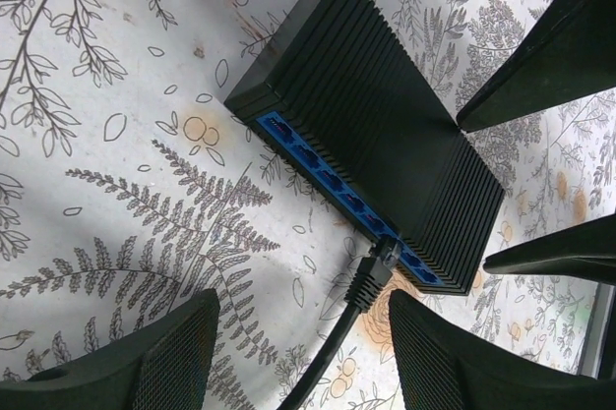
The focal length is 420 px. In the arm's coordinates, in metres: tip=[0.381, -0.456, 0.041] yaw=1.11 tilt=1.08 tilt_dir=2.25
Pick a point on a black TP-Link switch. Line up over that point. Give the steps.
Black TP-Link switch: at (334, 97)
Going straight down, the gripper lands at: (268, 290)
Offset right in the image ~ 0.010 m
Offset up in the image ~ 0.071 m
Image right, in the arm's axes = (cos(yaw), sin(yaw)) = (cos(1.11), sin(1.11)) = (0.445, 0.896)
Image up, in the arm's axes = (-sin(yaw), cos(yaw)) = (-0.896, 0.445)
Move = offset right * image right + offset up * image up = 0.010 * (0.445, 0.896) + 0.071 * (-0.896, 0.445) = (-0.059, 0.041) m
Target = tip + move = (0.381, -0.456) + (-0.059, 0.041) = (0.322, -0.415) m
Distance to move = sqrt((-0.059)**2 + 0.041**2) = 0.072 m
Lined up already (within 0.02 m)? 0.072 >= 0.02, so no
